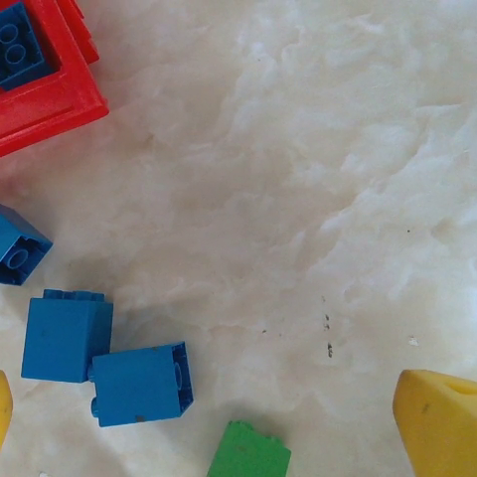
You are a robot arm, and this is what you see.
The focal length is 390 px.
wrist-cam gripper alignment to the green brick located at (245, 454) (cm) ... right: 2.0, down: 9.0
the blue brick located at (142, 385) distance from fingertips (cm) ... 9.1
axial distance tip to the green brick located at (245, 454) (cm) ... 4.7
